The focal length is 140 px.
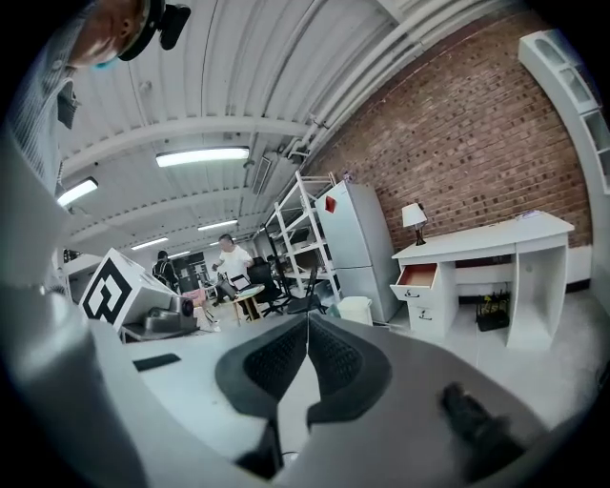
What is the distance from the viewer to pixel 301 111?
5.791ft

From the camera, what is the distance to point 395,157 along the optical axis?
4.460ft

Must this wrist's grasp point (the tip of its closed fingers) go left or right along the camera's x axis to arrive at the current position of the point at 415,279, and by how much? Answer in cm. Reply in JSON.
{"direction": "right", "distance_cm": 90.8}

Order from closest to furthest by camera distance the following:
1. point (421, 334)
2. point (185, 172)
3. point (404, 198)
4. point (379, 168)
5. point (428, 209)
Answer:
point (421, 334), point (428, 209), point (404, 198), point (379, 168), point (185, 172)

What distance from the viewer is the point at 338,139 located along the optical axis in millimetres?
1928

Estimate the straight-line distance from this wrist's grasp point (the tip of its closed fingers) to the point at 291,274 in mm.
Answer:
2872

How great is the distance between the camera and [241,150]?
1.72 meters

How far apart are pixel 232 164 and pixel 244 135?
0.77 meters

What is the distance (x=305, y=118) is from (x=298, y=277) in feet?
8.95

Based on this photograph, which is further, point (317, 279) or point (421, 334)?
point (317, 279)

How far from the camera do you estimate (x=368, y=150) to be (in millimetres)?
1601

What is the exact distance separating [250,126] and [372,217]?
196.8cm

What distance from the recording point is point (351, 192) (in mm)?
1359

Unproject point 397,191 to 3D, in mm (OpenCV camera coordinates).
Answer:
(1052, -585, 1450)

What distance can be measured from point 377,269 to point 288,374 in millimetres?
1482

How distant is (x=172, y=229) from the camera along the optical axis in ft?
12.71

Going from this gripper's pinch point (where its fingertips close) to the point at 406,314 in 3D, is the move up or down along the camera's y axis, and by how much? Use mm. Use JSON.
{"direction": "down", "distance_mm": 749}

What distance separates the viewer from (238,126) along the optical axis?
1.50 metres

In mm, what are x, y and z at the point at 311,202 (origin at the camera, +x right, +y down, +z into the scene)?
(72, -598, 2144)

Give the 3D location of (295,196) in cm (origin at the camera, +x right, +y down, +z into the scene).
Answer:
(-17.1, -73.3, 228.1)

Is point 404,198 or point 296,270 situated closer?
point 404,198

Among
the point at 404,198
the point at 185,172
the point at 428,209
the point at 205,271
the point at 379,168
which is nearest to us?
the point at 428,209

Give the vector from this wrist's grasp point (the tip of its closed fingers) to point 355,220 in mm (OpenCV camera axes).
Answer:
(477, -255, 1216)

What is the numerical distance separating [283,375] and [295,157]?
2861 millimetres

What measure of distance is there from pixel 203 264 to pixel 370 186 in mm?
5465

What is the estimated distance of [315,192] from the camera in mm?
2306

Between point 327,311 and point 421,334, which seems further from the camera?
point 327,311
